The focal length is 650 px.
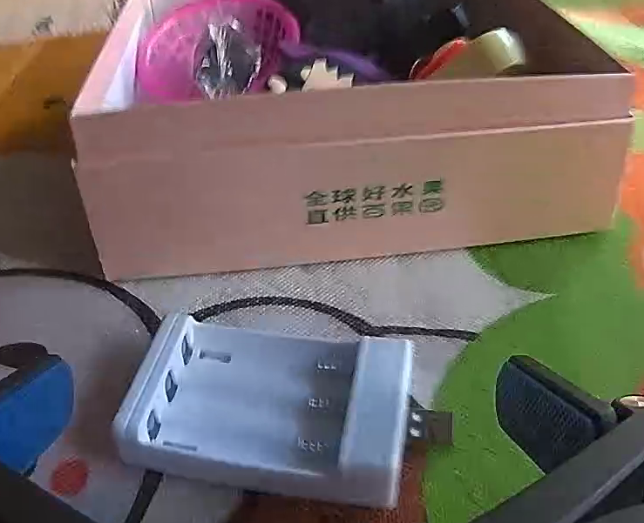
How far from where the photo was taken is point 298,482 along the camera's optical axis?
16.0 cm

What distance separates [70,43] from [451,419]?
403 millimetres

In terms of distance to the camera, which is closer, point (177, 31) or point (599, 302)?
point (599, 302)

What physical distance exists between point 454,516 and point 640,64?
0.329 metres

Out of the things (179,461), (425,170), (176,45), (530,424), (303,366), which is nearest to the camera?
(530,424)

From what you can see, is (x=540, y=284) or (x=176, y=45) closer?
(x=540, y=284)

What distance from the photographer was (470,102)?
0.202m

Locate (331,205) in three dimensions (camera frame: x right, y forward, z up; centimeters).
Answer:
(0.3, 22.0, 1.9)

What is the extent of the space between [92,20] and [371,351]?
24.51 inches

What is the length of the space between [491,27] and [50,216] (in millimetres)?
244

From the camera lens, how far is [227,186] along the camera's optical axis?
0.691 feet

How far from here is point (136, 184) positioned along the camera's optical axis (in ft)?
0.677

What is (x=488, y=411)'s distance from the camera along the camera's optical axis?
0.608 ft

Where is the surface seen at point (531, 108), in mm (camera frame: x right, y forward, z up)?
(71, 206, 50)

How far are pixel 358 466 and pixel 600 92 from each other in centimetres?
14.8

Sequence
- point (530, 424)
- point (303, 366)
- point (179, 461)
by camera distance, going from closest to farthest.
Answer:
point (530, 424), point (179, 461), point (303, 366)

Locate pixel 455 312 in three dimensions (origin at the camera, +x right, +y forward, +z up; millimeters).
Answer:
(45, 218, -18)

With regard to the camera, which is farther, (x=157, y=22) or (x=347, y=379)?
(x=157, y=22)

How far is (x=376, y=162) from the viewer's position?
0.210 meters

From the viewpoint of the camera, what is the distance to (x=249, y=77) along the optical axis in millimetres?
252

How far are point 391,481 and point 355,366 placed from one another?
0.120 ft

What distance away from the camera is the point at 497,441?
0.177 m

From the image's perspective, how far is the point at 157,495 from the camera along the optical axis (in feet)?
0.547
